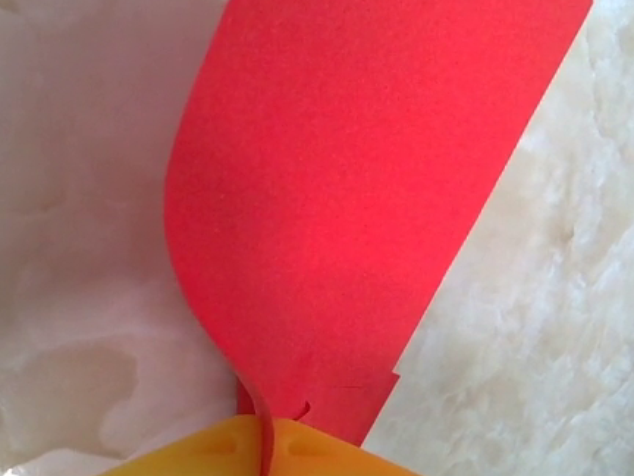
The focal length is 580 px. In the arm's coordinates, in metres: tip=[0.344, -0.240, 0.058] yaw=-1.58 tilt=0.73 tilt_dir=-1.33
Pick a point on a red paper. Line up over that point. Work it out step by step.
Red paper: at (405, 13)
Going straight down, the gripper lands at: (136, 351)
Gap right in the picture ~ 0.074 m
Gap up in the picture ~ 0.072 m
Picture right, in the arm's axes = (cos(yaw), sin(yaw)) = (cos(-1.58), sin(-1.58)) = (-0.009, -1.000)
Picture up, in the arm's axes = (-sin(yaw), cos(yaw)) = (1.000, -0.009)
Move = gap right * picture right + gap up * picture up = 0.074 * (-0.009, -1.000) + 0.072 * (1.000, -0.009) = (0.071, -0.075) m
New position = tip + move = (0.344, -0.240) + (0.071, -0.075) = (0.415, -0.315) m
Distance to move = sqrt(0.071**2 + (-0.075)**2) = 0.103 m
Lined up to begin with (within 0.02 m)? 0.103 >= 0.02, so no
